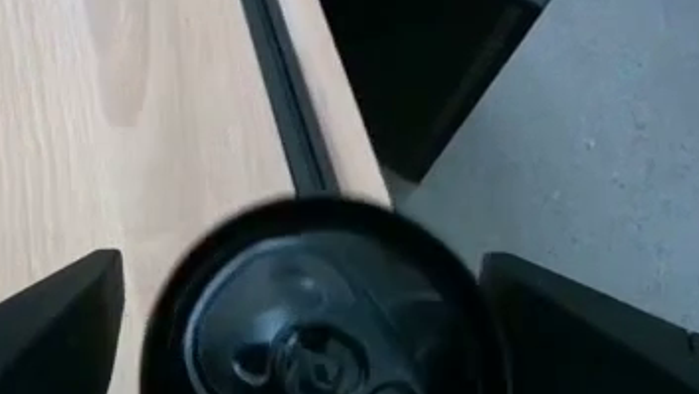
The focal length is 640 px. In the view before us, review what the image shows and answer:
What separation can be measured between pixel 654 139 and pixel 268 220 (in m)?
1.44

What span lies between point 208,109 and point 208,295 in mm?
193

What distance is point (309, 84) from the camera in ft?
1.00

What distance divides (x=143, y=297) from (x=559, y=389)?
18.2 cm

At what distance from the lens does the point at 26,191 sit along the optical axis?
9.61 inches

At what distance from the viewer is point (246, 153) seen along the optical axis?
0.868 feet

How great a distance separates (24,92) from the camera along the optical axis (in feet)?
0.85

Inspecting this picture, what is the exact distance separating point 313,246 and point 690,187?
142.8 cm

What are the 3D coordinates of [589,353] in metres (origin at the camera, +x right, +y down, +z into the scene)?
(0.028, 0.019, 0.084)

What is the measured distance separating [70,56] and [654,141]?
133.2 cm

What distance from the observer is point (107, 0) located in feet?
0.92

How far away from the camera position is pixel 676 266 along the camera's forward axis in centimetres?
129.6

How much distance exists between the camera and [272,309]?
8.7cm

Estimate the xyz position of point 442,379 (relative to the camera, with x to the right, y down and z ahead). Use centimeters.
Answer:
(1.2, 2.4, 8.7)

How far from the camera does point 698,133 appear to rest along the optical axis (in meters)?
1.41

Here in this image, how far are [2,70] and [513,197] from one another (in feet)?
3.71

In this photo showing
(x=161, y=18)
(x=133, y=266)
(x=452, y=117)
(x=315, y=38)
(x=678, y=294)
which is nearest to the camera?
(x=133, y=266)

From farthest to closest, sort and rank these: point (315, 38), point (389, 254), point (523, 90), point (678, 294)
1. point (523, 90)
2. point (678, 294)
3. point (315, 38)
4. point (389, 254)

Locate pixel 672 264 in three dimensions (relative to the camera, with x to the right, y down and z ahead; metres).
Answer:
(0.585, 0.122, 1.296)

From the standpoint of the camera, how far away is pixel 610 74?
4.686ft

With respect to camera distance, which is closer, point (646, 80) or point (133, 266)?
point (133, 266)

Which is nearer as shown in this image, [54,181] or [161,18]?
[54,181]

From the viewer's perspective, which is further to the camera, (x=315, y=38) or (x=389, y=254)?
(x=315, y=38)
